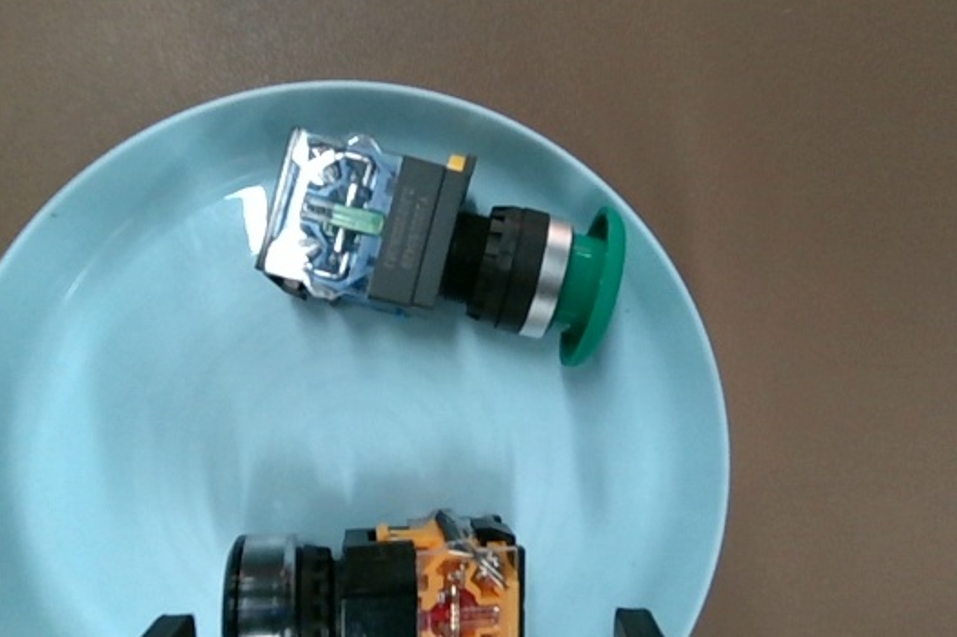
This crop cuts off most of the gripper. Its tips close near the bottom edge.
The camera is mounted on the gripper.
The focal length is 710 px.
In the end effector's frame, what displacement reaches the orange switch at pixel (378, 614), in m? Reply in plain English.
Looks like 0.006 metres to the left, 0.007 metres up and 0.009 metres back.
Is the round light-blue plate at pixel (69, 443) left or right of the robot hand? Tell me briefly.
Confirmed: left.
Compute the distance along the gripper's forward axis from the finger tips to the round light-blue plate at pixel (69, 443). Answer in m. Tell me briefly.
0.013 metres more.
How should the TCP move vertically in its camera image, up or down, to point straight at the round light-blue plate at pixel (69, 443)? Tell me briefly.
Needs to go up.
